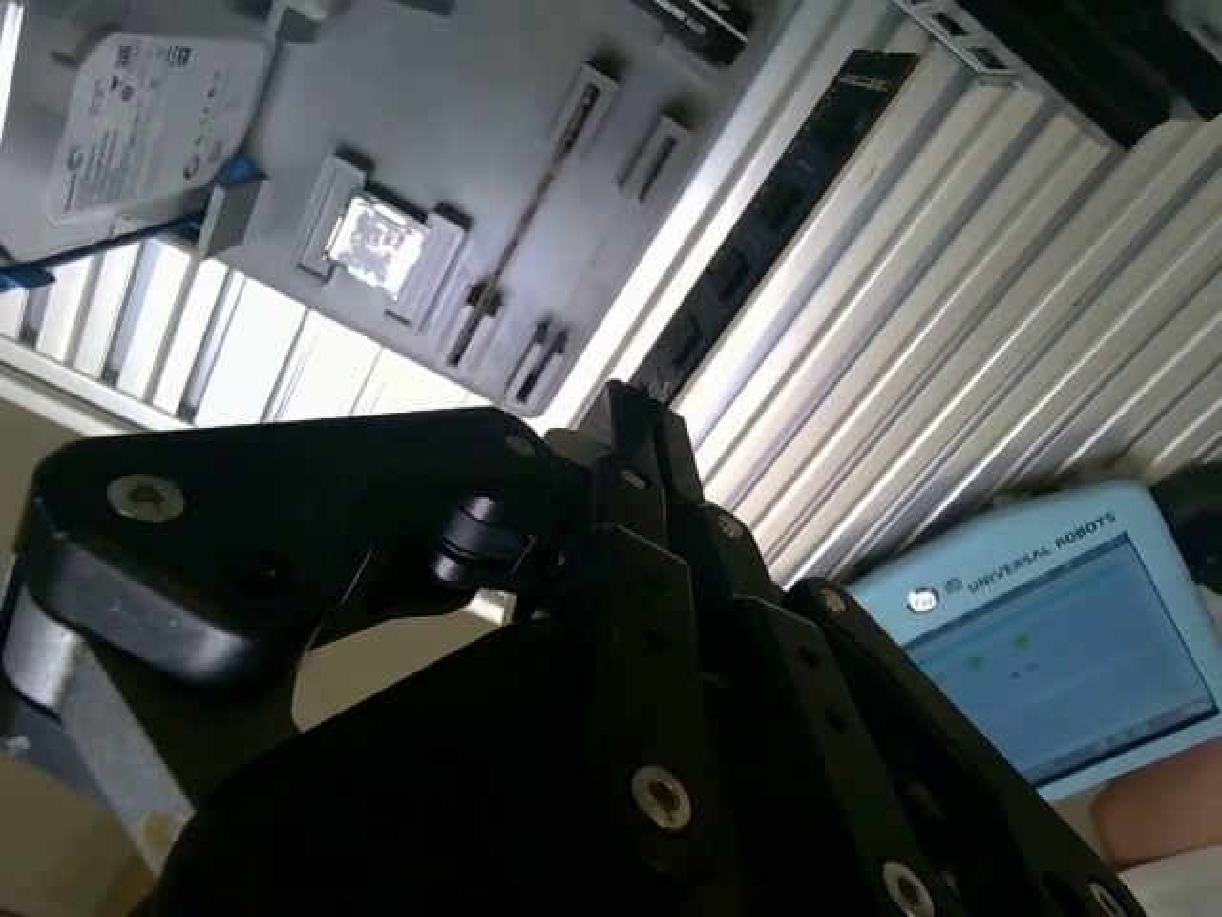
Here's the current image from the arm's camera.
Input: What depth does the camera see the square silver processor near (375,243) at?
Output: From the viewpoint of this photo, the square silver processor near (375,243) is 33.1 cm away.
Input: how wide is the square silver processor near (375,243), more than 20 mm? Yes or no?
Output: yes
